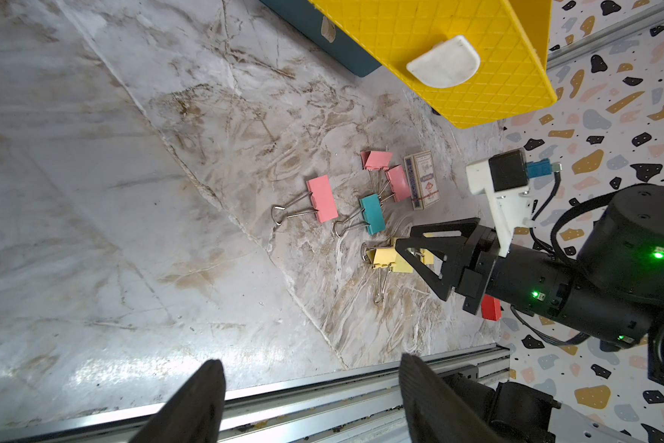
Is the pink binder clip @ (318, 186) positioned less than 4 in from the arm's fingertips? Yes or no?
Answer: No.
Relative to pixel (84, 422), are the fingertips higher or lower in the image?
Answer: Higher.
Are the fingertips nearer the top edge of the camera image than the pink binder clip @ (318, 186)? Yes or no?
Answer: No.
